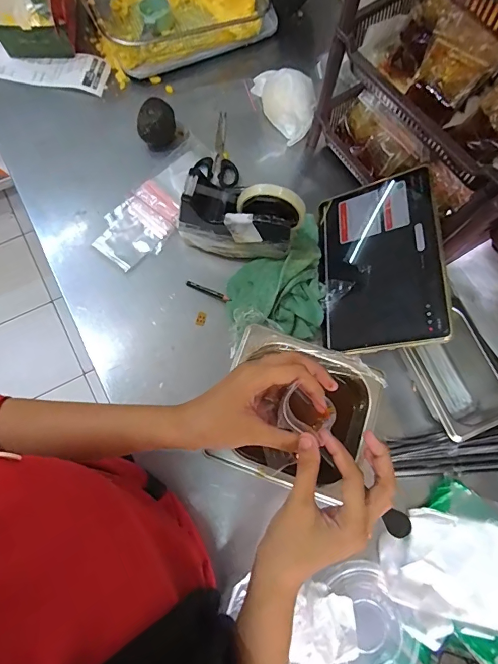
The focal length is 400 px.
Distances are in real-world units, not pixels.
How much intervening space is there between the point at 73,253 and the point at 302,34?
631 mm

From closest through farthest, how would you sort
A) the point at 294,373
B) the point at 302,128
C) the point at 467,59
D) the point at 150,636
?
the point at 150,636
the point at 294,373
the point at 467,59
the point at 302,128

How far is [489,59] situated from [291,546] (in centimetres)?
57.7

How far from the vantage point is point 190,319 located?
22.71 inches

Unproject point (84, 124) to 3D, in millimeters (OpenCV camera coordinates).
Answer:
(-274, -344, 665)

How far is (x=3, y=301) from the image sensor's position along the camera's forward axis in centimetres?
143.9

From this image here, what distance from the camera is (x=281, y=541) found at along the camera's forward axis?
299mm

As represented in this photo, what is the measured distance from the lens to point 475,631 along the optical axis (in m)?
0.47

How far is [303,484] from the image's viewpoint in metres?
0.31

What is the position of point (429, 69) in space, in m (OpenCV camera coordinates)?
(0.230, -0.335, 0.511)

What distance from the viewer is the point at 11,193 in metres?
1.56

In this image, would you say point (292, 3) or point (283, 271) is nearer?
point (283, 271)

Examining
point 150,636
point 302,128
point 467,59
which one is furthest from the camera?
point 302,128

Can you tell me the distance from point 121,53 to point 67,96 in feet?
0.38

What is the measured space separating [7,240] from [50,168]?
1072 millimetres

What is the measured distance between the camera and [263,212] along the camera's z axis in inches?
20.49

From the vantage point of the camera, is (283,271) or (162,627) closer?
(162,627)

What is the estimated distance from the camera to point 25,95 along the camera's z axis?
2.229 feet

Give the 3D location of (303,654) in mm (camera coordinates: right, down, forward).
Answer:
(61, 361, 449)

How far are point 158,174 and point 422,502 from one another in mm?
608

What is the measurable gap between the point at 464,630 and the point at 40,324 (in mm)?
1458

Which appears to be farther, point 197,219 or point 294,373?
point 197,219

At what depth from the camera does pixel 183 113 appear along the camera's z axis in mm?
736
